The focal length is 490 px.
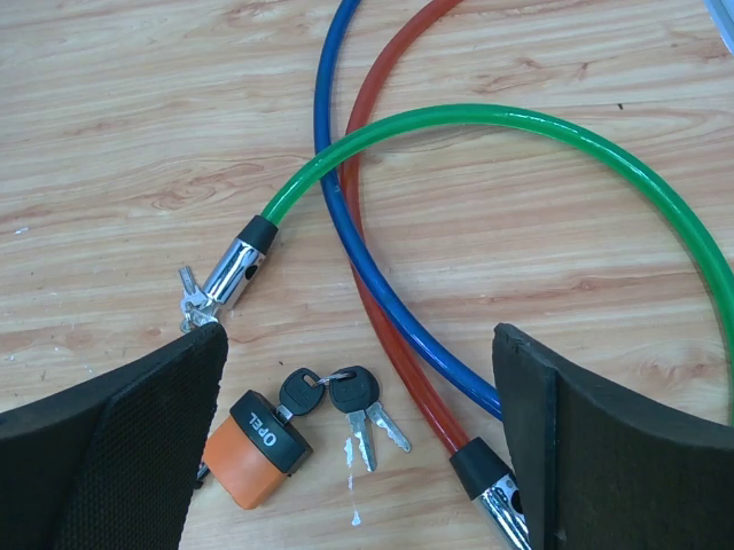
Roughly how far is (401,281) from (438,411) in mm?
83

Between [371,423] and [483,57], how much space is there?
0.917 feet

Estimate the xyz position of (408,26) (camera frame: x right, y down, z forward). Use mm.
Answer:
(33, -195, 385)

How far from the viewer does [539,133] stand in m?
0.32

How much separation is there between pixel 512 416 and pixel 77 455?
0.10m

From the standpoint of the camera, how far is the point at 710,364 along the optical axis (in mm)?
254

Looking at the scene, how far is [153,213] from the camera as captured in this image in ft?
1.14

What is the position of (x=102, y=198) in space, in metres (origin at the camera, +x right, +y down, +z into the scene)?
(-0.191, -0.055, 0.360)

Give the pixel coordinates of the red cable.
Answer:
(366, 95)

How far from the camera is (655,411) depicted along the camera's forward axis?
82mm

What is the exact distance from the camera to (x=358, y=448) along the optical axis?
0.859 ft

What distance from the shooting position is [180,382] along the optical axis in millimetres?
116

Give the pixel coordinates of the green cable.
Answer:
[631, 160]

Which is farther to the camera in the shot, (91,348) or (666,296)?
(91,348)

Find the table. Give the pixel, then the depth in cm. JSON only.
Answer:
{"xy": [34, 138], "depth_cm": 39.7}

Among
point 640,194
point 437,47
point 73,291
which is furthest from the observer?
point 437,47

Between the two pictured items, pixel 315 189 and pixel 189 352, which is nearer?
pixel 189 352

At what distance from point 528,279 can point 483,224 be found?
45 millimetres

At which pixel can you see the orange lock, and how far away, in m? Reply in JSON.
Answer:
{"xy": [255, 445], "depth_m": 0.247}

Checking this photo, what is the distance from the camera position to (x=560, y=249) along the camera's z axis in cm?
29.5

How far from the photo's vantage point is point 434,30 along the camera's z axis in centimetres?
39.0
